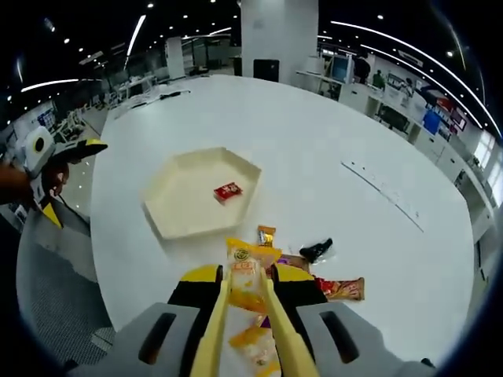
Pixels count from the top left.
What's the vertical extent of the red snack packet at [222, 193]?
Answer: Its top is 18mm up.
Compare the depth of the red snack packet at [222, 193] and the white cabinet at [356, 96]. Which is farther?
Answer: The white cabinet is deeper.
